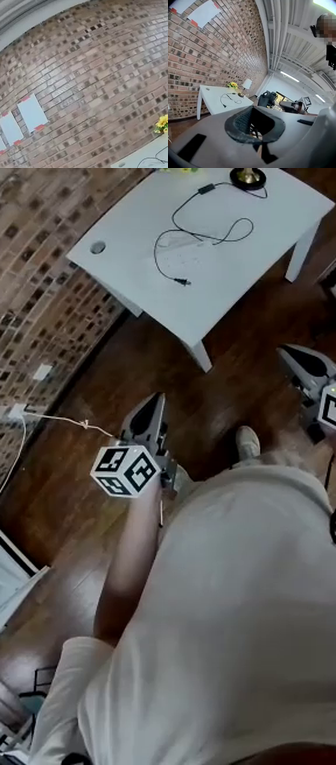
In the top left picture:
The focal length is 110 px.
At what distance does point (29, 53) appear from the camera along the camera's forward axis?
43.85 inches

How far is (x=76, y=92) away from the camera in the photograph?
933 millimetres

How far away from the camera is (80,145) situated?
80.4 centimetres

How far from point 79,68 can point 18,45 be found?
2.509ft

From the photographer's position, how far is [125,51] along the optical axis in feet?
3.243

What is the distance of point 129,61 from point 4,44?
1.355 m

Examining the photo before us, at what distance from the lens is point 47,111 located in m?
0.921

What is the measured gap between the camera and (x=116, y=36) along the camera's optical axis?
3.421ft

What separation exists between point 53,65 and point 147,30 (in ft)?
3.243

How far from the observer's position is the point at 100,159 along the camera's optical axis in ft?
2.455

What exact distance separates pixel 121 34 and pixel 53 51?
2.148 ft

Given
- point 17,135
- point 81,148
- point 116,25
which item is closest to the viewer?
point 81,148

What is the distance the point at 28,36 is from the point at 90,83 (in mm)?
872

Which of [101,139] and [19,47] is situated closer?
[101,139]

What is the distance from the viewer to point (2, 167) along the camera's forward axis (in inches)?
32.48

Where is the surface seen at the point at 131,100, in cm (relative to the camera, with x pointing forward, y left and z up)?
(85.6, -39.3, -12.7)

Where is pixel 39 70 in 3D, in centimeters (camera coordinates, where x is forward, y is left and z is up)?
(104.1, 40.8, 14.0)

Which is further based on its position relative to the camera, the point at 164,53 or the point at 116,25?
the point at 116,25

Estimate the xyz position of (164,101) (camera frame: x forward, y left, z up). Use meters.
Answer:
(0.818, -0.705, -0.118)

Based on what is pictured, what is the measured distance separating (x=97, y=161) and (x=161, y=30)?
1454mm

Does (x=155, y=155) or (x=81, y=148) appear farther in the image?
(x=81, y=148)

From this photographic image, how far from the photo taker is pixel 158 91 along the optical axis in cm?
85.0

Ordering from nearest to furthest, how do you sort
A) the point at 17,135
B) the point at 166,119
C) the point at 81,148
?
1. the point at 166,119
2. the point at 81,148
3. the point at 17,135
